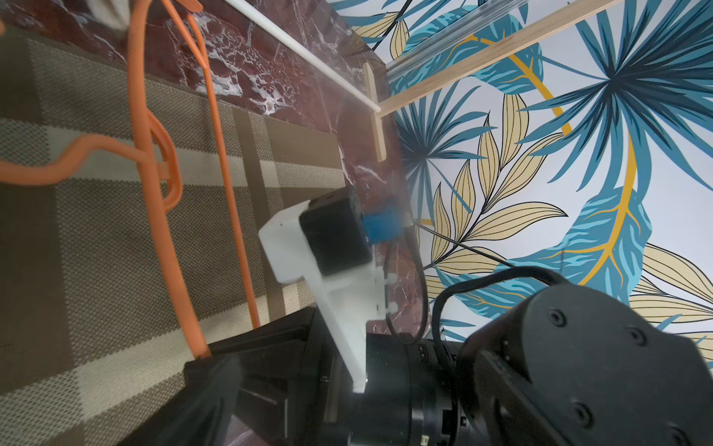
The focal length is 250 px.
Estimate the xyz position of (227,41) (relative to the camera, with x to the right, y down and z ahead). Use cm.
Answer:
(-15.3, -20.1, 29.8)

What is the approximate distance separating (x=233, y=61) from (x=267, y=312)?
27.8 cm

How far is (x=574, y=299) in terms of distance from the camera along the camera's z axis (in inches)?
3.70

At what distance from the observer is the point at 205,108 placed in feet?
0.830

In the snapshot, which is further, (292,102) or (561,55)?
(561,55)

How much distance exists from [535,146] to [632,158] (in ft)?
0.548

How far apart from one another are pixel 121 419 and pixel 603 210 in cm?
79.0

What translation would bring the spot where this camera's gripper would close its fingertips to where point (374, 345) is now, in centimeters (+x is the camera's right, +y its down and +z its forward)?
(1.1, 1.9, 5.5)

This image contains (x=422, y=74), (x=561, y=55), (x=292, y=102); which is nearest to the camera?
(x=292, y=102)

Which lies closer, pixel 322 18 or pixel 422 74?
pixel 322 18

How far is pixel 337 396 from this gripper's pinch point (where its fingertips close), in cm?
3.8

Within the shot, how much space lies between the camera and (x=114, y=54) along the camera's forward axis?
8.08 inches

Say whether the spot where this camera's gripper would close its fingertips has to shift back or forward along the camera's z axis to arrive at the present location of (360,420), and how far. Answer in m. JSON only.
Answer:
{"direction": "forward", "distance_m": 0.034}

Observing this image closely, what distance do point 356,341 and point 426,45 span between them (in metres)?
0.798

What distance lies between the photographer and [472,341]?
5.02 inches

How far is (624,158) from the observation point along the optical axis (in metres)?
0.510

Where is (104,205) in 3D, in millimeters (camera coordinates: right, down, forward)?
(-179, -11, 177)

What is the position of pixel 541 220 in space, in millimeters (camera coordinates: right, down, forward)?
(441, -3, 591)

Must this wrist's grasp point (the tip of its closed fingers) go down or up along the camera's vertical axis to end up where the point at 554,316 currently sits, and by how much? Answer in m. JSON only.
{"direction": "up", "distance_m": 0.018}

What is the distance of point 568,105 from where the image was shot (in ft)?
1.827

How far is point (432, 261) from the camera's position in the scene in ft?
2.448

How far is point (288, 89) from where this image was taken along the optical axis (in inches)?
14.60

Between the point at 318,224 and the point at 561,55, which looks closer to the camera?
the point at 318,224

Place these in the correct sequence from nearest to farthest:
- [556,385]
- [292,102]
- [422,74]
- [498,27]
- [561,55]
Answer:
[556,385] < [292,102] < [561,55] < [498,27] < [422,74]

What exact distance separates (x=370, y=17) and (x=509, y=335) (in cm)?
69.5

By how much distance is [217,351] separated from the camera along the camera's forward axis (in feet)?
0.512

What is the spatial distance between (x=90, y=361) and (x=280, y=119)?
295mm
